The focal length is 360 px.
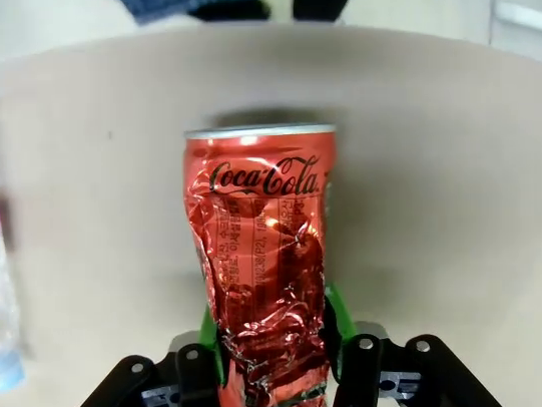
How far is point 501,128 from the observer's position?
135 millimetres

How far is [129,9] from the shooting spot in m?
0.145

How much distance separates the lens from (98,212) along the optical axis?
165mm

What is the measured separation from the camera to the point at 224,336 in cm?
11.7

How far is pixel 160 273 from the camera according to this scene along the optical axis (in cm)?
16.8

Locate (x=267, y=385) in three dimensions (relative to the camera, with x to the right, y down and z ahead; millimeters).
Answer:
(-1, 64, 118)

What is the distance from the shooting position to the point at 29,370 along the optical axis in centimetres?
20.2

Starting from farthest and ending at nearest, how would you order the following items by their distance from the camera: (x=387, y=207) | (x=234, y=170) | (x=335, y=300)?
(x=387, y=207) → (x=335, y=300) → (x=234, y=170)

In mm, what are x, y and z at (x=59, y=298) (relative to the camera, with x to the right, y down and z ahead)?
(-121, 53, 181)

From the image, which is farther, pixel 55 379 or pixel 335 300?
pixel 55 379

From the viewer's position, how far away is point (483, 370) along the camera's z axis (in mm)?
163

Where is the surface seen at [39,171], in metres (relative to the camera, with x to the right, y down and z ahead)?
(-0.120, -0.018, 0.163)

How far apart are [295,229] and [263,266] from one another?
0.049 feet

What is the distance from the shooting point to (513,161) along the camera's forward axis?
137mm

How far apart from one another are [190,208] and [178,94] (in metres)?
0.062

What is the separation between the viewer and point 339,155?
14.7 centimetres

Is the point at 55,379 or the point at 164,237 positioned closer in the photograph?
the point at 164,237

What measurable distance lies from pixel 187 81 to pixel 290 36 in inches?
1.82

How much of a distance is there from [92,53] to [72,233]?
0.296ft

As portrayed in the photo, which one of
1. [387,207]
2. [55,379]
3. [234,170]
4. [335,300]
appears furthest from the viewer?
[55,379]

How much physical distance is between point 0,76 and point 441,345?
0.783 feet
